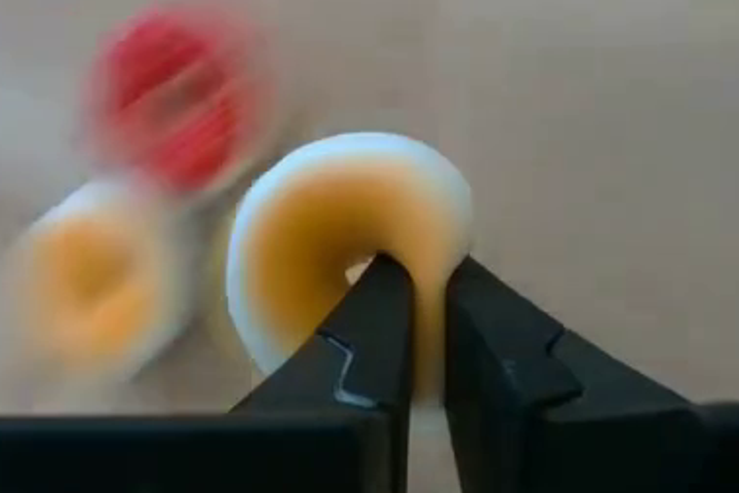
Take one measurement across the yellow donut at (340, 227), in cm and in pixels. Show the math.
Physical size ~ 3.8 cm
Edges: (229, 244), (456, 264)
Apparent size = sqrt((456 - 229)**2 + (264 - 244)**2) = 228 px
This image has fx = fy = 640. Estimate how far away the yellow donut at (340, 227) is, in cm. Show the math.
Depth = focal length * physical size / apparent size = 640 * 3.8 / 228 = 10.7 cm
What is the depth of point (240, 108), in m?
0.165
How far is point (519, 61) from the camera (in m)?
0.149
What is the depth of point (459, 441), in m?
0.088
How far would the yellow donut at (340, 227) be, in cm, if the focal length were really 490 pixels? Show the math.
Depth = focal length * physical size / apparent size = 490 * 3.8 / 228 = 8.2 cm
